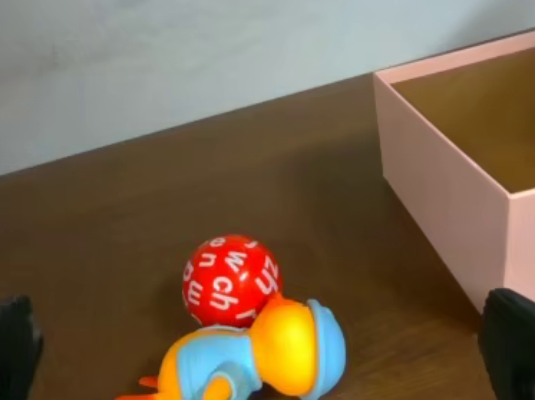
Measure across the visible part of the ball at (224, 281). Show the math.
Actual span ≈ 6.3 cm
Endpoints: (182, 281), (280, 281)
Apparent span = 280 - 182 = 98 px
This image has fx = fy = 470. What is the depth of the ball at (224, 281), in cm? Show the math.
Depth = focal length * actual span / apparent span = 470 * 6.3 / 98 = 30.2 cm
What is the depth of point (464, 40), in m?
0.66
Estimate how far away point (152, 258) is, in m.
0.40
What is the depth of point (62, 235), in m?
0.47
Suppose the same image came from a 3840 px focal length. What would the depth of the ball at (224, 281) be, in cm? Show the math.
Depth = focal length * actual span / apparent span = 3840 * 6.3 / 98 = 246.9 cm
